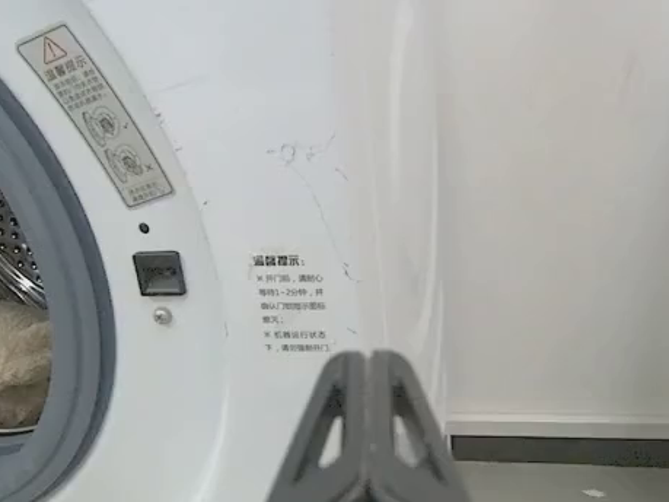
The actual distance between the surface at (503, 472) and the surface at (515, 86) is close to 49.0 centimeters.
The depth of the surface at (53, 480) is 40.5 centimeters.
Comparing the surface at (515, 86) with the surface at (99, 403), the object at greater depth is the surface at (515, 86).
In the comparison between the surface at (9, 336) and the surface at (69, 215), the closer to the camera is the surface at (69, 215).
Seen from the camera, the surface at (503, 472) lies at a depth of 92.0 centimeters.
